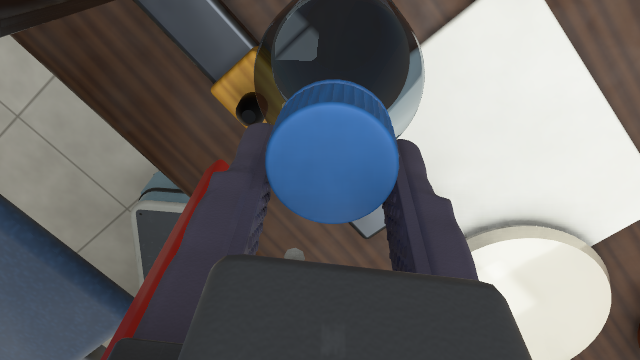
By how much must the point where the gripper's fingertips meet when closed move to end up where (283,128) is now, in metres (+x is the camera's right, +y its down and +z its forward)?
(-0.013, -0.003, -0.052)

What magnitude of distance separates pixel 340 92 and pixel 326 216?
1.27 inches

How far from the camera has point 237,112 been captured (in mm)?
348

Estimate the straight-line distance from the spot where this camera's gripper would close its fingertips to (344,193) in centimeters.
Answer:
4.7

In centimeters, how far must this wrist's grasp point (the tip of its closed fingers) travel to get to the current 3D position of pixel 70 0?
16.0

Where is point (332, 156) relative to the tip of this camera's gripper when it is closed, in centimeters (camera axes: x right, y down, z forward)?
(-0.1, 0.4, -4.9)

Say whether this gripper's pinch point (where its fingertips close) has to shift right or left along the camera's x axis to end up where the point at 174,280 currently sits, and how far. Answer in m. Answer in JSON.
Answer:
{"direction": "left", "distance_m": 0.031}

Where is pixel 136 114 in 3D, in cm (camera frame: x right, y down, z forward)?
(-16.1, -5.7, 42.2)

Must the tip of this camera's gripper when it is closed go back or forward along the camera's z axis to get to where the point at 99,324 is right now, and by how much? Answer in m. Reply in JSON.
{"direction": "forward", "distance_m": 0.040}

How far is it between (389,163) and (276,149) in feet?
0.092

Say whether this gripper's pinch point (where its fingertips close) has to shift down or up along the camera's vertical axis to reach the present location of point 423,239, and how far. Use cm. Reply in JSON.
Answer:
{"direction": "down", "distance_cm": 2.3}

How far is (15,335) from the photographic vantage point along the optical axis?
213 mm

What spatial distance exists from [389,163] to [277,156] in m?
0.028

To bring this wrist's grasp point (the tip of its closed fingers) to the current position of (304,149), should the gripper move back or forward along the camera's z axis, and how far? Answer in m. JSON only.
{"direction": "back", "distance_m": 0.050}

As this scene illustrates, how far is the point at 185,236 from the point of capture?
0.104m

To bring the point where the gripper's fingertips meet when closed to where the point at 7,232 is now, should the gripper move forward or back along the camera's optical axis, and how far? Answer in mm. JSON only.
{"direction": "forward", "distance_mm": 20}

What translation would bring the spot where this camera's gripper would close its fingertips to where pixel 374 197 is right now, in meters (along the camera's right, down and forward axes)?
(0.010, 0.014, -0.045)

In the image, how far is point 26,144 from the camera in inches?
50.27

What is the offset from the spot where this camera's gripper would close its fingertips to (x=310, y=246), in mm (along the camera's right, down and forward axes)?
(-13, 76, 312)

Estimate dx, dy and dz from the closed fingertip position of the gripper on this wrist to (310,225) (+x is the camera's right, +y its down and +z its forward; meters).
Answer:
(-0.013, 0.054, 0.300)
